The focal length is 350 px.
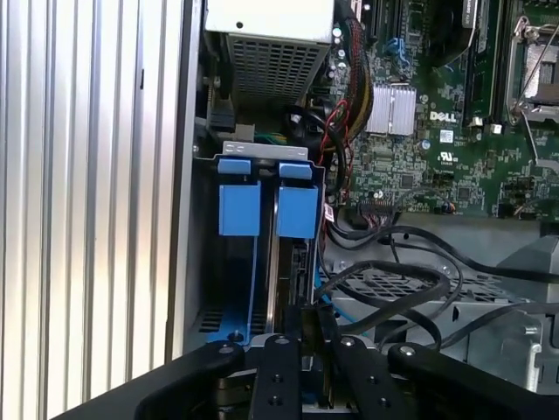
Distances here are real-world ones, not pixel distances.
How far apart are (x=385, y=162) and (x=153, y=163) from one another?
21.7cm

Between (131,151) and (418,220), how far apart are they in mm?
283

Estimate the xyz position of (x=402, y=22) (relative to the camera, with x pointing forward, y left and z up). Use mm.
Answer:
(315, -114, 177)

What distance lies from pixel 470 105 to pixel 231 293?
0.278 metres

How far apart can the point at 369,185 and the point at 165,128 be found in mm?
199

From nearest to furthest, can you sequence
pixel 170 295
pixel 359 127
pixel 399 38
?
pixel 170 295
pixel 359 127
pixel 399 38

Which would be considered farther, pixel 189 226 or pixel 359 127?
pixel 359 127

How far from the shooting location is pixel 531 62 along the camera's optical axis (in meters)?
0.329

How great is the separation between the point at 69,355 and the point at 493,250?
427mm

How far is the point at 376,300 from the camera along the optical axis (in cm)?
23.6

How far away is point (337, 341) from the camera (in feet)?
0.347

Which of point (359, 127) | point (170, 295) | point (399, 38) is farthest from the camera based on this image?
point (399, 38)

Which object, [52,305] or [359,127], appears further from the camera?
[52,305]

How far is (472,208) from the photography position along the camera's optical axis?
1.102 ft

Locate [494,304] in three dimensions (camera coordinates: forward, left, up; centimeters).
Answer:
(25.3, -15.9, -6.7)

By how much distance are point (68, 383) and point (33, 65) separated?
0.294m

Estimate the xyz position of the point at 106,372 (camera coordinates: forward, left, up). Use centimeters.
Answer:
(32.4, 16.4, -14.9)

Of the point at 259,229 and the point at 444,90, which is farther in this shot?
the point at 444,90

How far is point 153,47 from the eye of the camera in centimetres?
31.9

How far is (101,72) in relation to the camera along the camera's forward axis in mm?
315

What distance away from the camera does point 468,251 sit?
0.349 metres

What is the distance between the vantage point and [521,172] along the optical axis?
1.110ft

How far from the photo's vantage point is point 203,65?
0.176 m
